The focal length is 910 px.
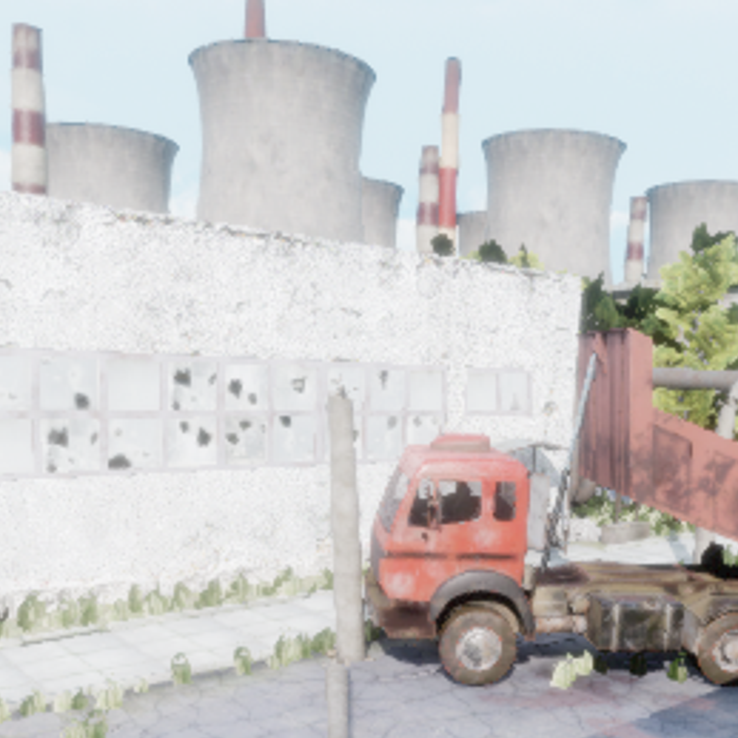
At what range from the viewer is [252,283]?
68.2ft

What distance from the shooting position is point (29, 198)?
1797 cm

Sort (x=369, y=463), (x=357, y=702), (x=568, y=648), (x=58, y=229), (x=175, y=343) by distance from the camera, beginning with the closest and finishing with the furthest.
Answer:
1. (x=357, y=702)
2. (x=568, y=648)
3. (x=58, y=229)
4. (x=175, y=343)
5. (x=369, y=463)

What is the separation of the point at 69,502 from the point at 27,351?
3.02 metres

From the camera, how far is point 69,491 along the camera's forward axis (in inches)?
722

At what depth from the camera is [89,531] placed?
61.0 feet

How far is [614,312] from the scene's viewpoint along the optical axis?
3286cm

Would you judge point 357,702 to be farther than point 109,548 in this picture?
No

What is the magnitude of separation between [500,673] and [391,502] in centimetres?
387

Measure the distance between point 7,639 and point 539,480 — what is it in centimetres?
1496

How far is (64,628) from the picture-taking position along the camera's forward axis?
1706 centimetres

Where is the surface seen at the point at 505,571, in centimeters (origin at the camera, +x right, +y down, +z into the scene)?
(220, 328, 1411)

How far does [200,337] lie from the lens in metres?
20.1

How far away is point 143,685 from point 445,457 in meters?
5.88

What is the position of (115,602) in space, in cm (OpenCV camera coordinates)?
(-483, 457, 1732)

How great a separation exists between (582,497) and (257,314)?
13663 millimetres

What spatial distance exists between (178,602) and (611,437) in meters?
9.50

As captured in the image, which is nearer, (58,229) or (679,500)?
(679,500)

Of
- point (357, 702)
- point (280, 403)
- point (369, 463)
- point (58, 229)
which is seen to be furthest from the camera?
point (280, 403)

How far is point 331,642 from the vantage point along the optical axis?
16016mm

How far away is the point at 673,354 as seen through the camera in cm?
2911

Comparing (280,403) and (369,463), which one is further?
(280,403)

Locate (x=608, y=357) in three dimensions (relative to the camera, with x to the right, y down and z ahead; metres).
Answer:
(4.07, -0.10, 15.36)
